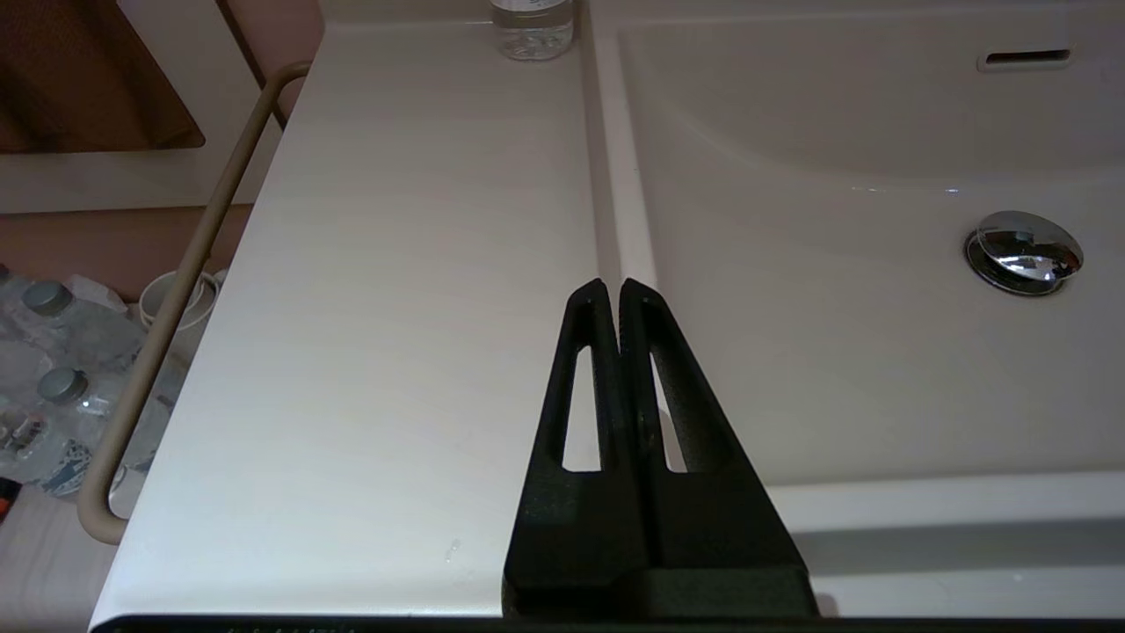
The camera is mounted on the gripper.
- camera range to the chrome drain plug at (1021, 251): 408 millimetres
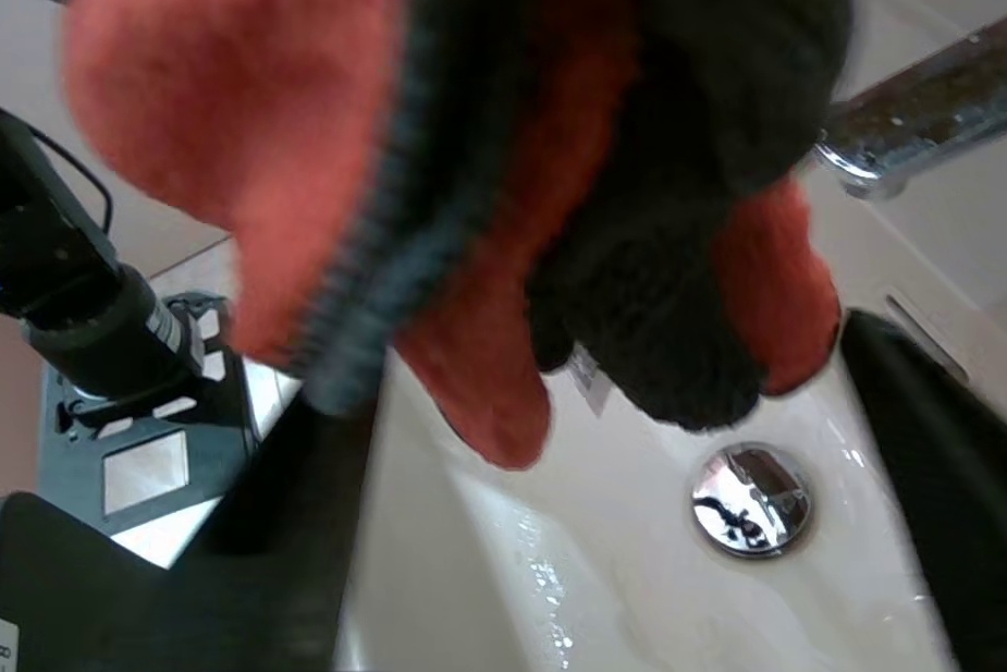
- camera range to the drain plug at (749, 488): 419 millimetres
